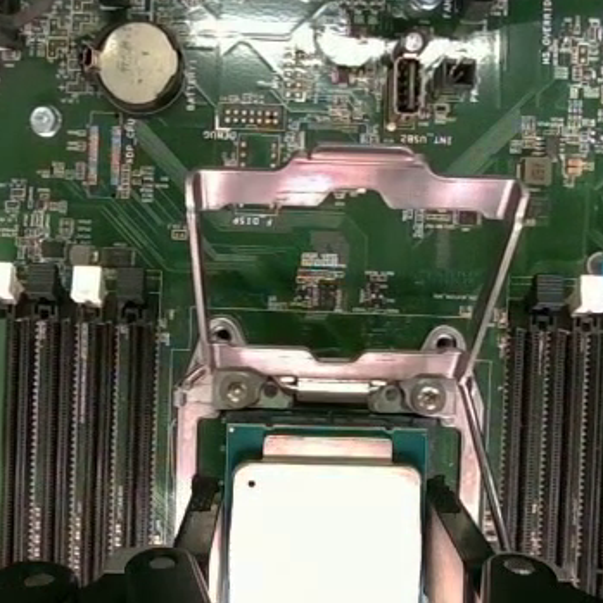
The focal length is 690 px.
<question>What's the minimum gripper opening that fits around the coin battery?</question>
<answer>2 cm.</answer>
<question>I want to know how far the cpu located at [325, 552] is from the coin battery located at [140, 64].</question>
<answer>12 cm.</answer>
<question>What's the range from the camera to the cpu?</question>
<answer>15 cm.</answer>
